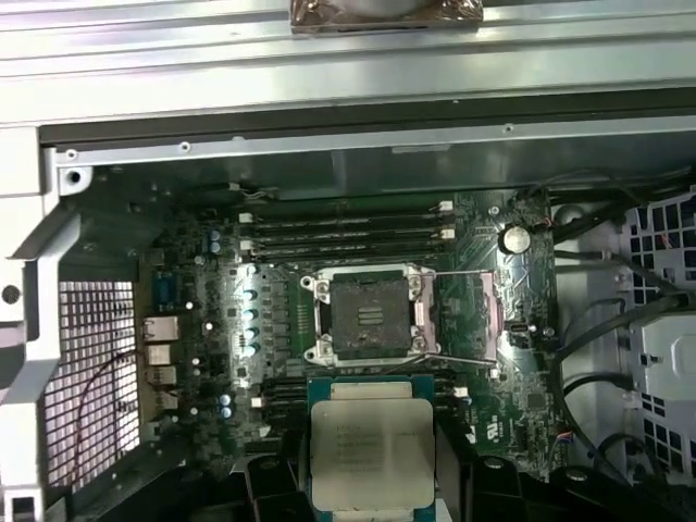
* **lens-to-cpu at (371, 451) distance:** 149mm
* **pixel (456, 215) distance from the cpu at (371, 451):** 223mm
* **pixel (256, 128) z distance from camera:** 184mm
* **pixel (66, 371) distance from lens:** 209mm
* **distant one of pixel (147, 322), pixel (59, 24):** pixel (147, 322)
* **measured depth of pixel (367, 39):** 180mm
